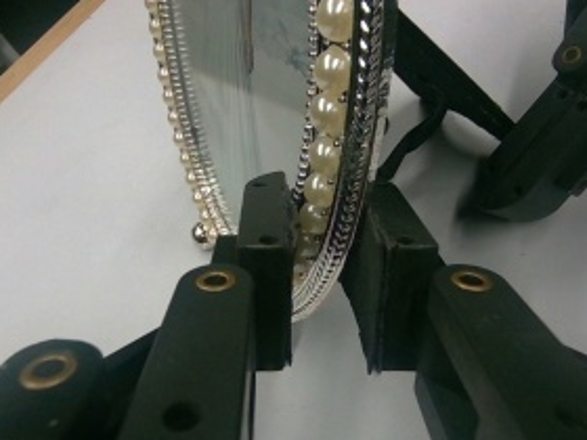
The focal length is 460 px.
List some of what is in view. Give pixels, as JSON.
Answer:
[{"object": "mirror", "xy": [263, 116]}]

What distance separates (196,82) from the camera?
0.468 feet

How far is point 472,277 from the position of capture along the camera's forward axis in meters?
0.08

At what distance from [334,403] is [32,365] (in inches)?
3.95

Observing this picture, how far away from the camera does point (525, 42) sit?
8.39 inches

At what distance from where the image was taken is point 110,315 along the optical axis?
0.19m

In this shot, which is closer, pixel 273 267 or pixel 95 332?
pixel 273 267

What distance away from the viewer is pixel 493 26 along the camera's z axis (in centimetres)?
22.7

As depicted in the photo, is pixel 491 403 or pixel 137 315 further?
pixel 137 315

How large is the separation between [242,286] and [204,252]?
0.400 ft

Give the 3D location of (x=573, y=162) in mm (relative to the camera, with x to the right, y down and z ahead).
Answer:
(79, -16, 130)

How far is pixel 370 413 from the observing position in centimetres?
13.4

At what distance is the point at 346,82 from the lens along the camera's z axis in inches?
3.17

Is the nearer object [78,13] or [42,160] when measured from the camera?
[42,160]

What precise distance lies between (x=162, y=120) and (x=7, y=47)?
1602 millimetres

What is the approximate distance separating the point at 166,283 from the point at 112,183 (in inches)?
3.32

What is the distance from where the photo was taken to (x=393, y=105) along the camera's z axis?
0.21 m

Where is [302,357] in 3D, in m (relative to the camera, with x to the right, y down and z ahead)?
(0.003, 0.046, 0.152)
